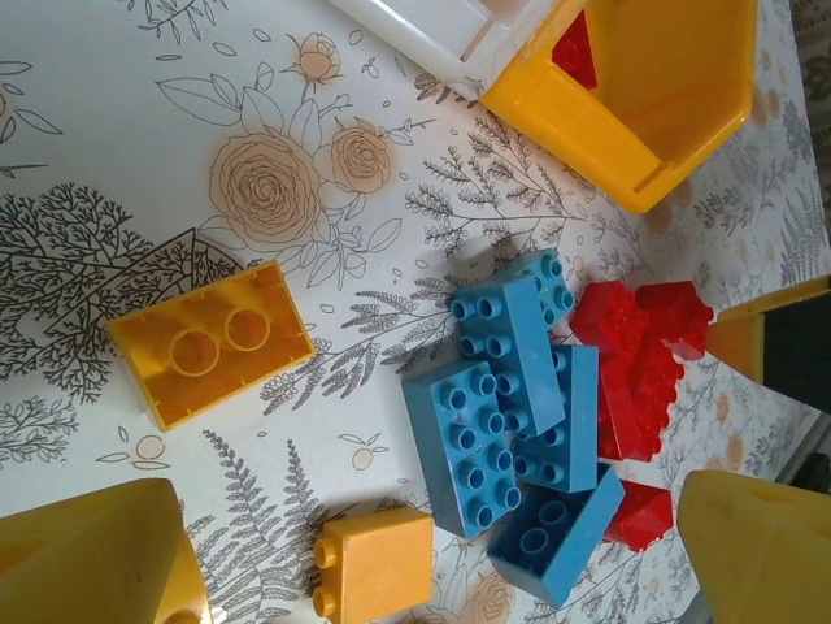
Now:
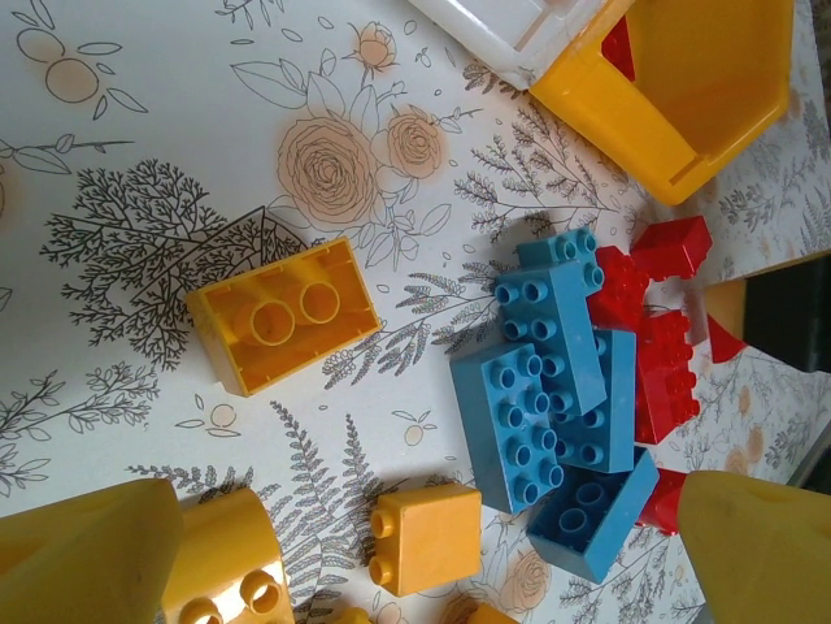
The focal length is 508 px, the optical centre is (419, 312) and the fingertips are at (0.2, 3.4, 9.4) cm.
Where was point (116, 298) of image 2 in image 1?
[27, 329]
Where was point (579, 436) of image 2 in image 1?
[541, 453]
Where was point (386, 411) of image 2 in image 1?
[331, 435]
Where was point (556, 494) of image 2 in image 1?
[518, 513]
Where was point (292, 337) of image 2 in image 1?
[217, 366]
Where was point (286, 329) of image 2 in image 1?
[210, 359]
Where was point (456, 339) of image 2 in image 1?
[408, 358]
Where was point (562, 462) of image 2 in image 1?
[524, 480]
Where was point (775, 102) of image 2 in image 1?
[739, 108]
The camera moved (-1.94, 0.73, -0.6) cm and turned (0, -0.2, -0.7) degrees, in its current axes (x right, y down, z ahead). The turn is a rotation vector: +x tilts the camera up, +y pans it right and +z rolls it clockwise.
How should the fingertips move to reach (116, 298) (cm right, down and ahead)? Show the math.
Same point in image 1: (27, 329)
Lens distortion: small
Corrected for the turn = (27, 329) rotated by (0, 0.2, 0.7) degrees = (30, 324)
Parallax in x = 30 - 116 = -86 px
Pixels from centre = 30 - 419 = -389 px
Depth = (focal length * move right - pixels from centre * move ahead) / parallax = (508 * (-1.94) - (-389) * (-0.6)) / (-86) = (-985.52 - 233.4) / (-86) = -1218.92 / (-86) = 14.2 cm
Right of the camera = (x - centre x) * depth / focal length = (116 - 419) * 14.2 / 508 = -8.5 cm
Down from the camera = (y - centre y) * depth / focal length = (298 - 312) * 14.2 / 508 = -0.4 cm
From the fingertips = (right, down, depth) - fingertips = (-8.5, -0.4, 14.2) - (0.2, 3.4, 9.4) = (-8.7, -3.8, 4.8) cm
Between the fingers? no
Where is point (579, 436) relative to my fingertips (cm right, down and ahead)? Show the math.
Same point in image 1: (541, 453)
Lens distortion: small
Corrected for the turn = (541, 453) rotated by (0, 0.2, 0.7) degrees = (541, 455)
Parallax in x = 541 - 579 = -38 px
Pixels from centre = 541 - 419 = 122 px
Depth = (focal length * move right - pixels from centre * move ahead) / parallax = (508 * (-1.94) - 122 * (-0.6)) / (-38) = (-985.52 - (-73.2)) / (-38) = -912.32 / (-38) = 24.0 cm
Right of the camera = (x - centre x) * depth / focal length = (579 - 419) * 24.0 / 508 = 7.6 cm
Down from the camera = (y - centre y) * depth / focal length = (436 - 312) * 24.0 / 508 = 5.9 cm
From the fingertips = (right, down, depth) - fingertips = (7.6, 5.9, 24.0) - (0.2, 3.4, 9.4) = (7.4, 2.5, 14.6) cm
Between the fingers? no
